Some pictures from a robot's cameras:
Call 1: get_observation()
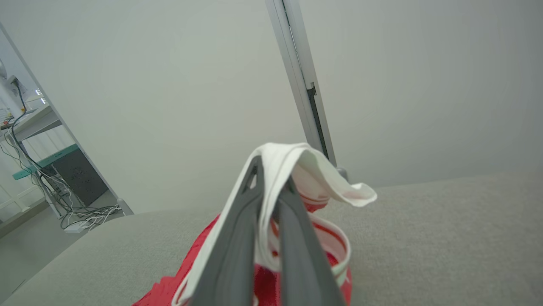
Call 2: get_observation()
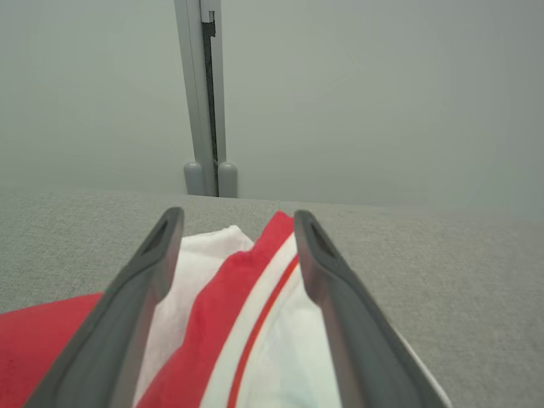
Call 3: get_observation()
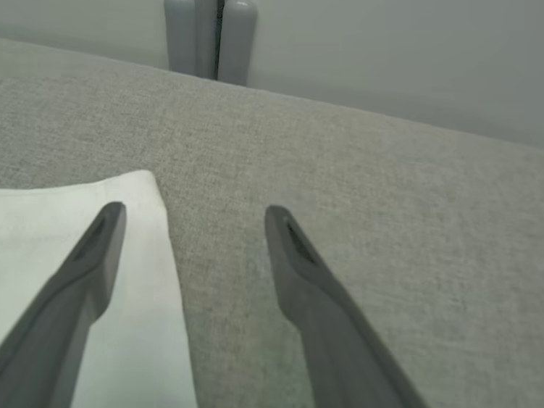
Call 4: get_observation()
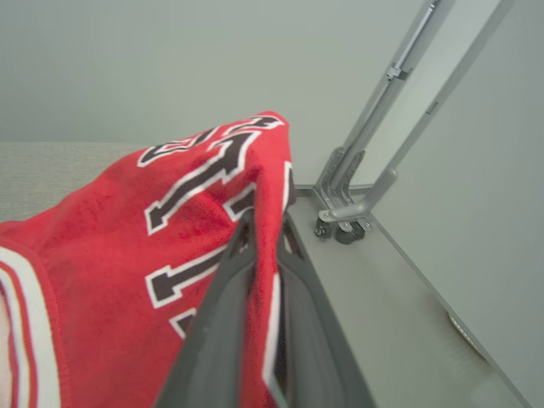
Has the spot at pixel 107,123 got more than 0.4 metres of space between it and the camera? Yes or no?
yes
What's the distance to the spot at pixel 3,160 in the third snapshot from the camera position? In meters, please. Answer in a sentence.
The spot at pixel 3,160 in the third snapshot is at a depth of 0.13 metres.
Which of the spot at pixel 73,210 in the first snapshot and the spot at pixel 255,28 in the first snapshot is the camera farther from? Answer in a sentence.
Comparing how far the spot at pixel 73,210 in the first snapshot and the spot at pixel 255,28 in the first snapshot are from the camera, the farther is the spot at pixel 73,210 in the first snapshot.
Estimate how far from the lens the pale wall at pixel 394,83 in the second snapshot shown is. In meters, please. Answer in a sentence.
From the lens, the pale wall at pixel 394,83 in the second snapshot shown is about 0.47 metres away.
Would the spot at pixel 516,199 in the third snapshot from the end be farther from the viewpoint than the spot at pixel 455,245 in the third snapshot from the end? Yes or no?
yes
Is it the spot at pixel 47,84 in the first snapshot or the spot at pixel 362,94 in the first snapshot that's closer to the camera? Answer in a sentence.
From the camera's viewpoint, the closer of the spot at pixel 47,84 in the first snapshot and the spot at pixel 362,94 in the first snapshot is the spot at pixel 362,94 in the first snapshot.
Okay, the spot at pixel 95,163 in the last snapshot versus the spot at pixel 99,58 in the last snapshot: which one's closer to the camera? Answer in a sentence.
Between the spot at pixel 95,163 in the last snapshot and the spot at pixel 99,58 in the last snapshot, the one more in the foreground is the spot at pixel 95,163 in the last snapshot.
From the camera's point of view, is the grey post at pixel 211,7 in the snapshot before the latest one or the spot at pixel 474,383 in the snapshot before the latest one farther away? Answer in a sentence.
Looking at the spot at pixel 474,383 in the snapshot before the latest one and the grey post at pixel 211,7 in the snapshot before the latest one, the one further back is the grey post at pixel 211,7 in the snapshot before the latest one.
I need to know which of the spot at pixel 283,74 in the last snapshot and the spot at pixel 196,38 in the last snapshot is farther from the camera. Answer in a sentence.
Looking at the spot at pixel 283,74 in the last snapshot and the spot at pixel 196,38 in the last snapshot, the one further back is the spot at pixel 283,74 in the last snapshot.
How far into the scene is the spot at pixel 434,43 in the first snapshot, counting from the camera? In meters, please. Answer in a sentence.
The camera sees the spot at pixel 434,43 in the first snapshot at a depth of 0.43 metres.
